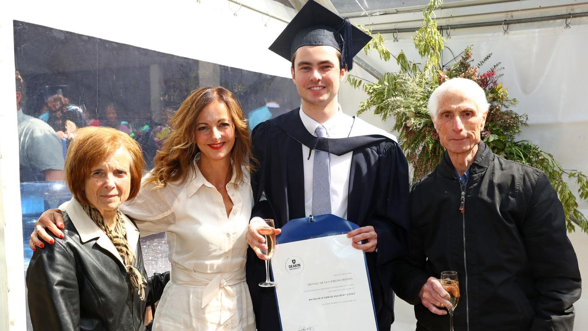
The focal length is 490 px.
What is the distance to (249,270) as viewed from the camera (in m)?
2.59

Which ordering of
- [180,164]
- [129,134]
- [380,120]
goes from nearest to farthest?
[180,164] < [129,134] < [380,120]

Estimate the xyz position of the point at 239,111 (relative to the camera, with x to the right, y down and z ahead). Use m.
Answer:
(-0.29, -0.29, 2.65)

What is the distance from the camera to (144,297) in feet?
7.20

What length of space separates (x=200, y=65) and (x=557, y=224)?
9.34 ft

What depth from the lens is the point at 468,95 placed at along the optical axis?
7.84 feet

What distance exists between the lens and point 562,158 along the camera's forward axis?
15.6ft

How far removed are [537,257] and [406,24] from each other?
370cm

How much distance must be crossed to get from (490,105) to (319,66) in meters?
2.43

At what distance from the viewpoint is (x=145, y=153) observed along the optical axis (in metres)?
3.60

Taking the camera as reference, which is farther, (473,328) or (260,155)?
(260,155)

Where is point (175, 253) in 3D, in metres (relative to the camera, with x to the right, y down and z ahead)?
(-0.61, 0.46, 2.54)

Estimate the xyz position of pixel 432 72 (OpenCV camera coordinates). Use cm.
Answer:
(134, -90, 477)

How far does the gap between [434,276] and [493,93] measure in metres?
2.61

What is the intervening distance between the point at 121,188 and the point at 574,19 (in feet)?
14.6

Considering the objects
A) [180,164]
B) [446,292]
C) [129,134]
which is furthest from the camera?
[129,134]

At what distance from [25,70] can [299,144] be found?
4.91ft

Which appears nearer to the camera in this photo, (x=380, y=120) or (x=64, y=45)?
(x=64, y=45)

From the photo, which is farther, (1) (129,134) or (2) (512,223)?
(1) (129,134)

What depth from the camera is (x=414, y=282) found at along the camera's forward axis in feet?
8.04

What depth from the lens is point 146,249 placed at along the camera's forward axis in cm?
367

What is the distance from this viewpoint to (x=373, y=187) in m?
2.67

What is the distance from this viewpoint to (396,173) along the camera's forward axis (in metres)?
2.71
